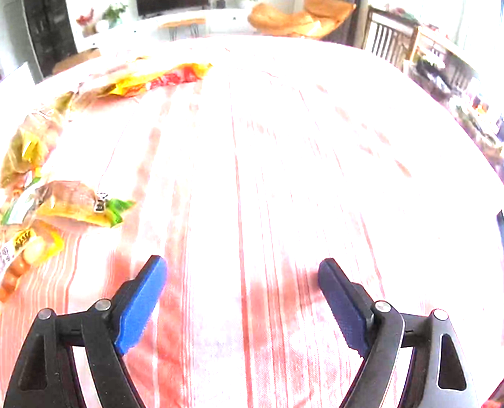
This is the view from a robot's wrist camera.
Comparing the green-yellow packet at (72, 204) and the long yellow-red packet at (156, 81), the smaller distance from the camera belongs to the green-yellow packet.
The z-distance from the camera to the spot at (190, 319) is 10.0 centimeters.
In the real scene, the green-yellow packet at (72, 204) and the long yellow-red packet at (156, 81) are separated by 19.5 centimeters, point to point.
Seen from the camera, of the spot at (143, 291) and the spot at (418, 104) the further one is the spot at (418, 104).
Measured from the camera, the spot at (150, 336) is 9.2 centimeters away.
